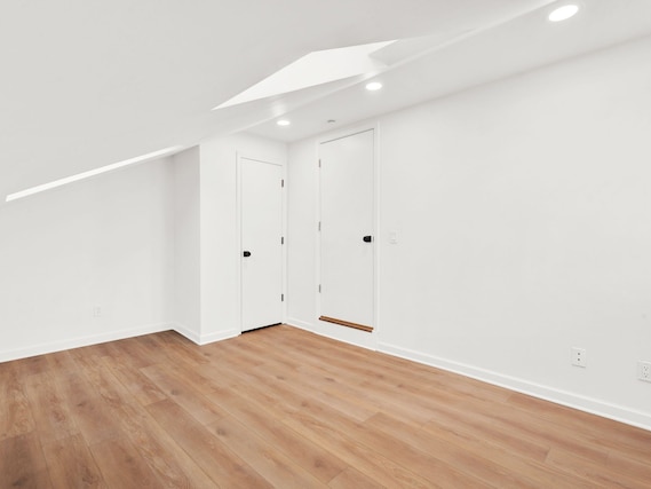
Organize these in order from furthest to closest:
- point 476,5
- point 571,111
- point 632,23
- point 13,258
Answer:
point 13,258, point 571,111, point 632,23, point 476,5

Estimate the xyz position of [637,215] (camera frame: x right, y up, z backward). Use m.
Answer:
(1.90, 0.17, -2.06)

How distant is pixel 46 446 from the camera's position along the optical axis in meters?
1.78

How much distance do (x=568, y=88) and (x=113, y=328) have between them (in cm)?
457

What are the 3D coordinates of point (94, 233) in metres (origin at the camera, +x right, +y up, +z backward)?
(-2.40, 0.12, -3.40)

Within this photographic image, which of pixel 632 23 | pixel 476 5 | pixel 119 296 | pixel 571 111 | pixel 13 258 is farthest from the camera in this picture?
pixel 119 296

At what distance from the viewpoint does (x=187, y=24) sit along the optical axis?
547 millimetres

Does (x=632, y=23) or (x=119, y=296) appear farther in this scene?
(x=119, y=296)

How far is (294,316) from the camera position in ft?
13.6

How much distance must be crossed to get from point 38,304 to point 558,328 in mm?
4395

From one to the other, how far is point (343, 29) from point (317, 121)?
108 inches

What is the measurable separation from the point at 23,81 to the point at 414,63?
2.26 metres

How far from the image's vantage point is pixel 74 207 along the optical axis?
3.28m

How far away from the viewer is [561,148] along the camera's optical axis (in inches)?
90.3

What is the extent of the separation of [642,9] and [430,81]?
3.81ft

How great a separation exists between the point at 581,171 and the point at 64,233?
441cm

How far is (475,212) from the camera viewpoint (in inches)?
106

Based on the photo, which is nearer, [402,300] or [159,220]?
[402,300]

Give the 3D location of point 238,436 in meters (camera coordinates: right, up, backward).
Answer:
(-0.50, -1.10, -1.88)

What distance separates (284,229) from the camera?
13.8 feet

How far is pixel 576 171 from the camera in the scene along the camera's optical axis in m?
2.24

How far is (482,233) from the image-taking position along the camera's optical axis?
2655 mm

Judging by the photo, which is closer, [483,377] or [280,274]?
[483,377]
